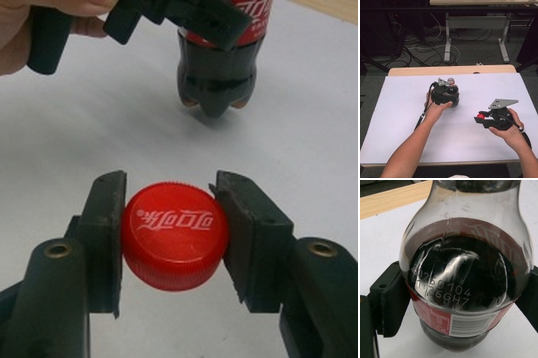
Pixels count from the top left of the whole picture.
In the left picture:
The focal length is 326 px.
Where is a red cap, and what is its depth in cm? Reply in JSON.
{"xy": [173, 236], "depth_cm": 8.3}
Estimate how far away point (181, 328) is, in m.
0.197
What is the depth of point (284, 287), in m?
0.074
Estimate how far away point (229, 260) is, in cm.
8.8
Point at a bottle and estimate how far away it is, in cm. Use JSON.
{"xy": [217, 70], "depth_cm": 23.2}
